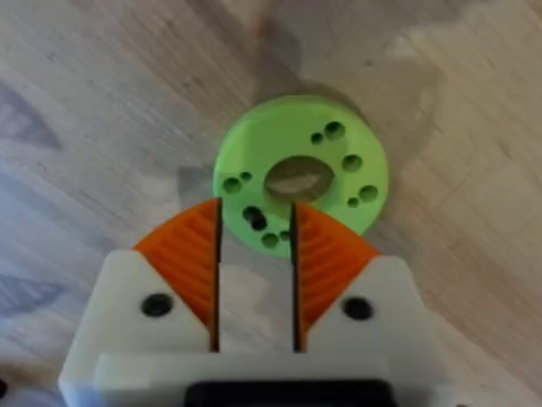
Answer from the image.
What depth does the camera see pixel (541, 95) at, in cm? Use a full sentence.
Pixel (541, 95) sits 20.9 centimeters from the camera.
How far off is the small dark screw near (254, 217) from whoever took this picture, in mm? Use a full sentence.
The range from the camera to the small dark screw near (254, 217) is 217 millimeters.
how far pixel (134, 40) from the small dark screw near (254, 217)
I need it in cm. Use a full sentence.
A straight line from pixel (134, 40) to the small dark screw near (254, 217) would be 10.5 centimeters long.
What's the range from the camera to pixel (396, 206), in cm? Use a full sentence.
From where the picture was taken, pixel (396, 206) is about 23.8 centimeters away.
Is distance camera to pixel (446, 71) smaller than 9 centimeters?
no
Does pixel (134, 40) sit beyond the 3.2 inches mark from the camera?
yes
